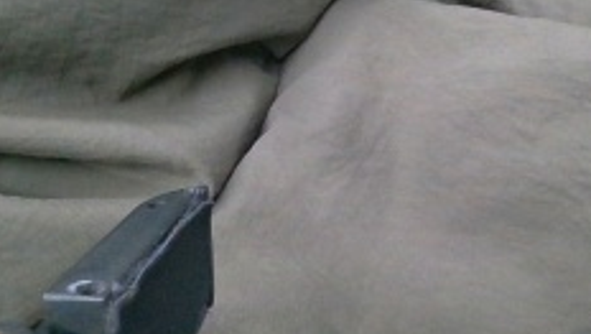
Q: Of pixel x=574, y=215 and pixel x=14, y=271, which sits deeper in the scene?
A: pixel x=14, y=271
Q: Of pixel x=375, y=327 and pixel x=227, y=65, which sits deeper in the scene?
A: pixel x=227, y=65
Q: Depth to pixel x=128, y=174, please.
A: 20.5 cm
Q: Estimate the distance from the camera to pixel x=388, y=70.
A: 19.9 cm
Q: Pixel x=248, y=126 is how far from the camera?
A: 21.0 cm
Q: How far is pixel x=14, y=271 to pixel x=388, y=70?
A: 14.3 cm
